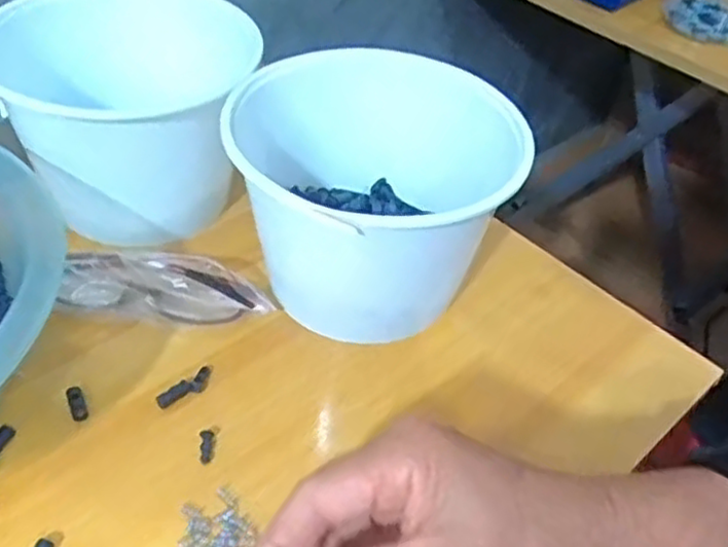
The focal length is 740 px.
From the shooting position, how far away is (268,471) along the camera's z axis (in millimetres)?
368

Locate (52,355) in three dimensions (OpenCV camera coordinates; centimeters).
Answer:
(-17.0, 4.5, 40.3)

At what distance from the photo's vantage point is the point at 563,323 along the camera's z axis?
1.536 ft

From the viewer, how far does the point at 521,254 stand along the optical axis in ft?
1.655

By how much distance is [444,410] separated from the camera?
407mm

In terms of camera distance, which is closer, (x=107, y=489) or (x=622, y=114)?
(x=107, y=489)

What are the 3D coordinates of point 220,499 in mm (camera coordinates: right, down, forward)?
(-69, 109, 354)

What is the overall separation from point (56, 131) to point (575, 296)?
1.081ft

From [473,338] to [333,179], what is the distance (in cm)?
14.6

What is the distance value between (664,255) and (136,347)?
998mm

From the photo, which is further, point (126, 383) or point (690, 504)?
point (126, 383)

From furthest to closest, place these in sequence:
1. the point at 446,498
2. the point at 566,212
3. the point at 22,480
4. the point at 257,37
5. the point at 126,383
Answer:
the point at 566,212 > the point at 257,37 > the point at 126,383 > the point at 22,480 > the point at 446,498

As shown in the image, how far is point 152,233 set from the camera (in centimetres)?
46.4

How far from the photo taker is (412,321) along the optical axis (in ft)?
1.383

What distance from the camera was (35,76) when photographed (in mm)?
482

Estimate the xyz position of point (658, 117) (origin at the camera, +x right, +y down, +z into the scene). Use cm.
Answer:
(38.0, -20.1, 94.8)

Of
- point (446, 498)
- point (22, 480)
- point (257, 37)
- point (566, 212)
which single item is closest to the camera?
point (446, 498)

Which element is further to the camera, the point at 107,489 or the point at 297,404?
the point at 297,404

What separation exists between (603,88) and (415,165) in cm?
80.5

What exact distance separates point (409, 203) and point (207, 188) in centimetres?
13.8

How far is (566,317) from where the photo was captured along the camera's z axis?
18.59 inches

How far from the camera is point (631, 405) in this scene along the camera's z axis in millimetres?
428

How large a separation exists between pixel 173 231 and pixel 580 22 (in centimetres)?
51.7
